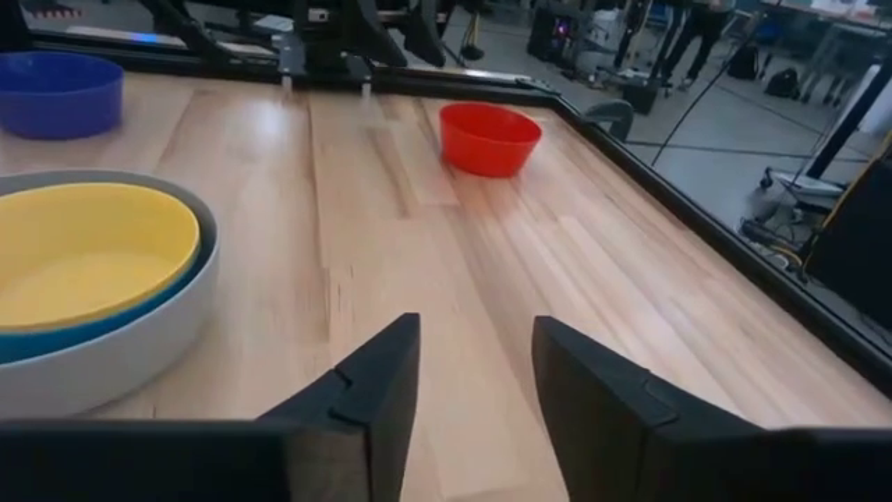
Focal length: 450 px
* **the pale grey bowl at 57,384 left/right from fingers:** 171 millimetres left.
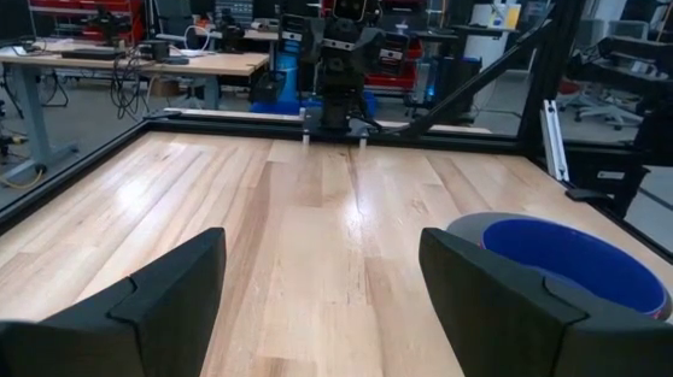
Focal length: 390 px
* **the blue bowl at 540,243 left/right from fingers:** 219 millimetres right.
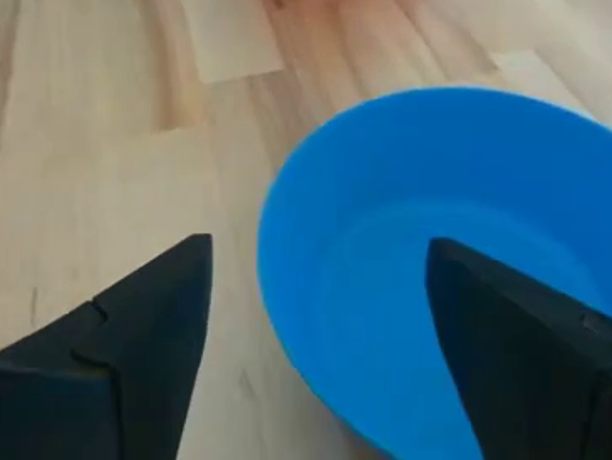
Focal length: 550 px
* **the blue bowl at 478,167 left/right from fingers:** 60 millimetres right.
